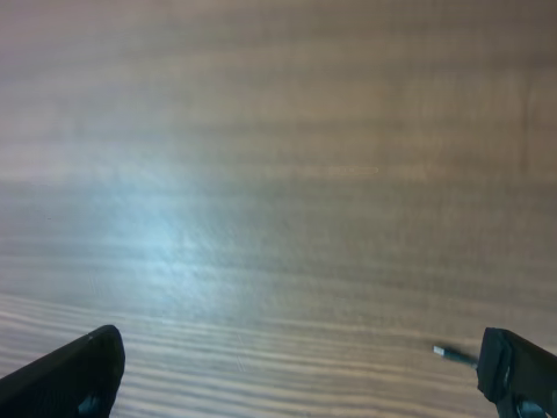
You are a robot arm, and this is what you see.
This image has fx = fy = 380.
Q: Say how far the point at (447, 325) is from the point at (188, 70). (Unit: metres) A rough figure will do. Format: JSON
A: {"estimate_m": 0.35}
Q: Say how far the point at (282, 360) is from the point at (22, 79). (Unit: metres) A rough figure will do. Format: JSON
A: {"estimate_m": 0.47}
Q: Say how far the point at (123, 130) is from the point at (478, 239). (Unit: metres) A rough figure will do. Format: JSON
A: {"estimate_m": 0.36}
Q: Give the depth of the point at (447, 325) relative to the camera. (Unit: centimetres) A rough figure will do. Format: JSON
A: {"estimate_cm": 26}
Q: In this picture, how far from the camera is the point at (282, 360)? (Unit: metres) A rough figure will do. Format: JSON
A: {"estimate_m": 0.29}
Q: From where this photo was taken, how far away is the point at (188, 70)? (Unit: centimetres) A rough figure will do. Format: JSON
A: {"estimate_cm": 41}
